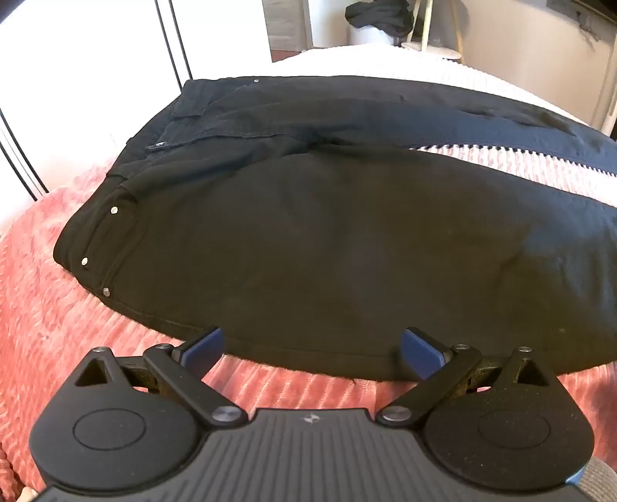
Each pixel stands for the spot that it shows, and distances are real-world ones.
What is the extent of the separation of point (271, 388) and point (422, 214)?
0.185 metres

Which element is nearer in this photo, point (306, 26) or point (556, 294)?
point (556, 294)

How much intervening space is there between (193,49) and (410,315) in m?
1.516

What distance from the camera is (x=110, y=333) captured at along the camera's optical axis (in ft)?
0.644

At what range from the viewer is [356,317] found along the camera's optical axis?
192 millimetres

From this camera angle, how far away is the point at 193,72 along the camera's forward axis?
3.639 feet

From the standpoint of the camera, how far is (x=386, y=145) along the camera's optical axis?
29.9 cm

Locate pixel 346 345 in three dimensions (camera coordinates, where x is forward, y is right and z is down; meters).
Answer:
(0.182, 0.021, 0.051)

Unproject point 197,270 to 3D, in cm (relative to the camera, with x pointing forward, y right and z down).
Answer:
(22.5, -9.5, 0.4)

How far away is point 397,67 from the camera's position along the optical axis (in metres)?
0.468

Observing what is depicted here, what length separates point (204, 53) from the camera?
1078 mm

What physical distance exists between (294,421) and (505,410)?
5.4 centimetres

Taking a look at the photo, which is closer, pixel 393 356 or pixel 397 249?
pixel 393 356

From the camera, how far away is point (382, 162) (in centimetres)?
28.4

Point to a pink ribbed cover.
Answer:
[46, 309]

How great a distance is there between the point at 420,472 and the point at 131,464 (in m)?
0.059

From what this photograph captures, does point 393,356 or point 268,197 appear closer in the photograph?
point 393,356

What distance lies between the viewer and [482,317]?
0.590 feet
